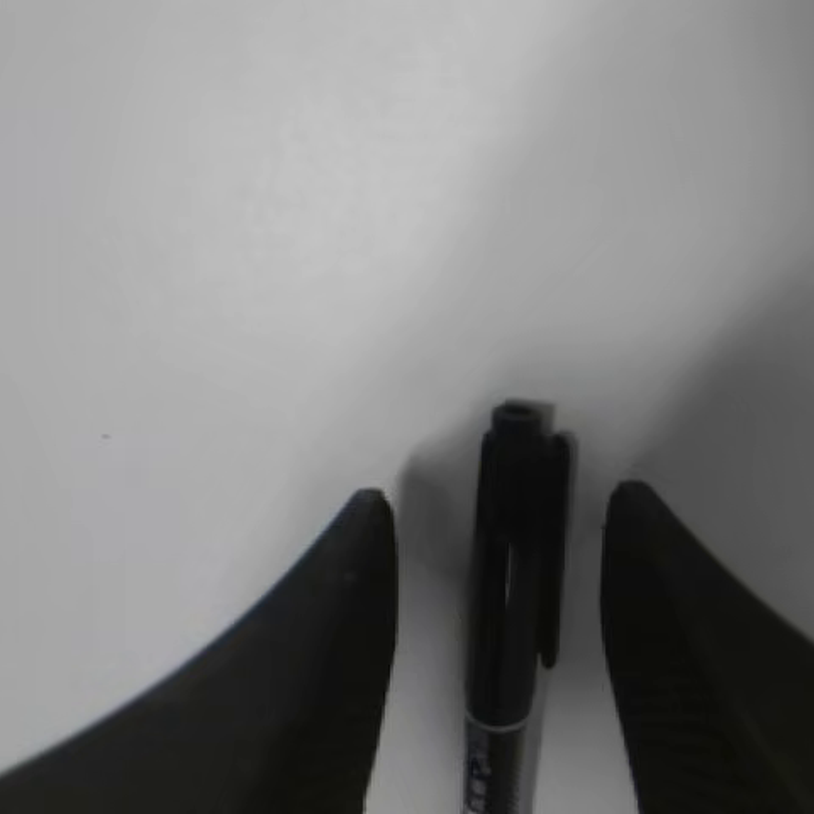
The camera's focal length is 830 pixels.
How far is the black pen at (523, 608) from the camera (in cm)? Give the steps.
Physical size ≈ 1.4 cm
Edge pixels: (468, 604), (559, 612)
Size in the image = √((559 − 468)² + (612 − 604)²) = 91 px
Depth = focal length × physical size ÷ size in the image = 830 × 1.4 ÷ 91 = 12.8 cm
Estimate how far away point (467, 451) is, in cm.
12.4
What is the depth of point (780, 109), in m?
0.109
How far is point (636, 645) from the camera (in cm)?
9.9
